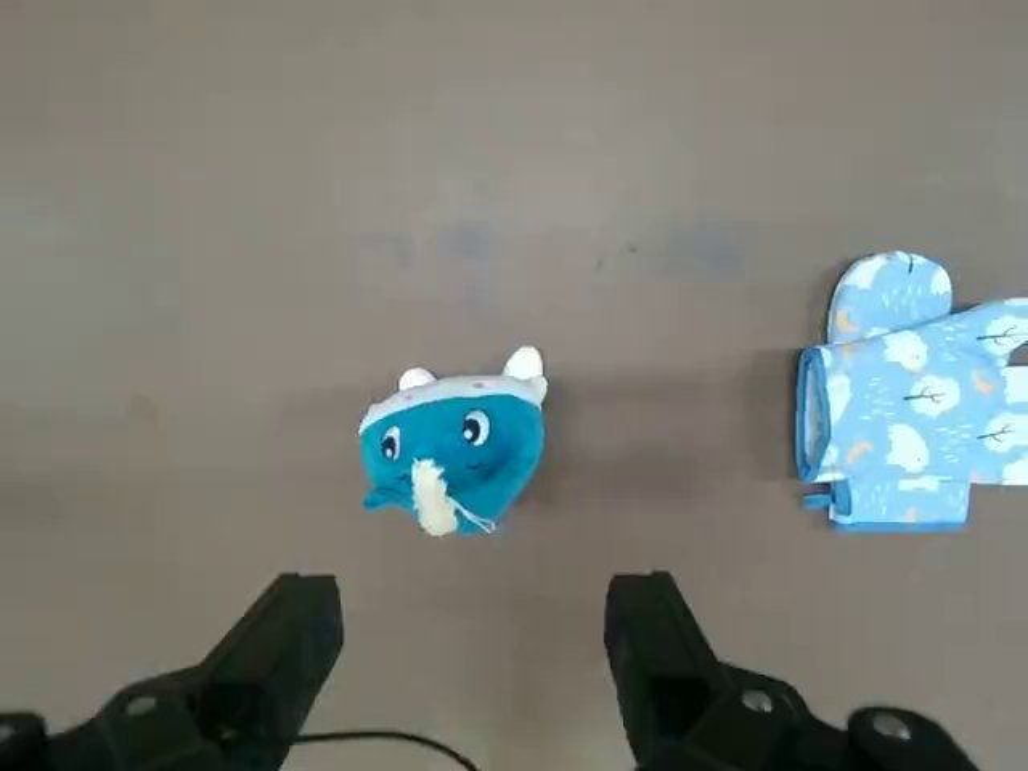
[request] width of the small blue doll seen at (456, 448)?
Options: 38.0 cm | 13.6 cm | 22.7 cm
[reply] 13.6 cm
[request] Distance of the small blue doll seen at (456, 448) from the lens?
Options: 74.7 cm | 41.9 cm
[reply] 41.9 cm
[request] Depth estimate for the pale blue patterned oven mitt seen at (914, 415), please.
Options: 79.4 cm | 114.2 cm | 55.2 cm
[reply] 55.2 cm
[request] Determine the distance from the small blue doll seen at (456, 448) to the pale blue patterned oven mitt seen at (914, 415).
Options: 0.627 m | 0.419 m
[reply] 0.419 m
